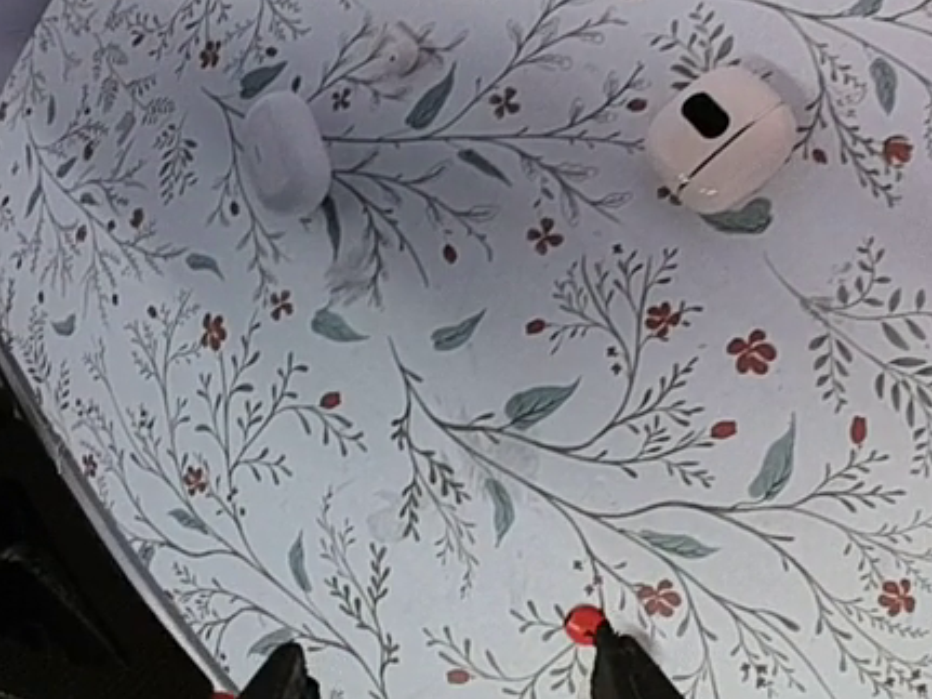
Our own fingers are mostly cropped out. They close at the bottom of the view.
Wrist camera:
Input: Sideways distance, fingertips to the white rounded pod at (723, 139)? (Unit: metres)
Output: 0.097 metres to the right
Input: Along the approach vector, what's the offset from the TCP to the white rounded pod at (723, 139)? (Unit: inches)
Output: 7.0 inches
